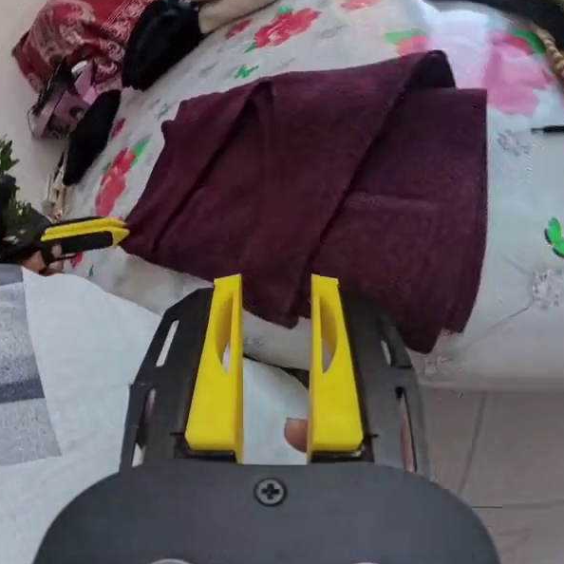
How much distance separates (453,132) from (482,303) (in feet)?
0.47

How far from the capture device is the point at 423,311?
17.2 centimetres

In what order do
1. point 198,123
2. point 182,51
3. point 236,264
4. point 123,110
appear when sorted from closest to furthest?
point 236,264, point 198,123, point 182,51, point 123,110

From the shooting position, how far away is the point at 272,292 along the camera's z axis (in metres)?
0.24

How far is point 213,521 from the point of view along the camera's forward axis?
0.124 ft

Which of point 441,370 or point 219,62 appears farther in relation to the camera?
point 219,62

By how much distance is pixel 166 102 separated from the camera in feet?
1.75

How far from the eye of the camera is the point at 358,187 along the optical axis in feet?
0.71

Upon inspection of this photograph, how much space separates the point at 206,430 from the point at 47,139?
5.285 feet

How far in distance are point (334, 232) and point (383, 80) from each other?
164 millimetres

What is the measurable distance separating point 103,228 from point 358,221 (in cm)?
35.5

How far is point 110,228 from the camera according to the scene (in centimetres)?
34.7

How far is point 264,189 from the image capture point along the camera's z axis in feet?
0.89

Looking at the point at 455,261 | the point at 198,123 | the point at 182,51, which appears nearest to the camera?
the point at 455,261

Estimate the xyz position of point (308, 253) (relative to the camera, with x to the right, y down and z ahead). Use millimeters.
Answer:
(22, -23, 220)

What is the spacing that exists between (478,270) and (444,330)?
0.177 feet

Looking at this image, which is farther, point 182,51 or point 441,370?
point 182,51

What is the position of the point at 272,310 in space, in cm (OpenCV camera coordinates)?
(-0.9, 2.5, 24.1)

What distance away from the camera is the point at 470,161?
174mm

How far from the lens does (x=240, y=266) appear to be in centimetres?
26.1

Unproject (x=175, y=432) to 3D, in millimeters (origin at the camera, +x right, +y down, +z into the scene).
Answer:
(-27, 39, 59)

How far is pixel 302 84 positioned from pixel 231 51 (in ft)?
1.19
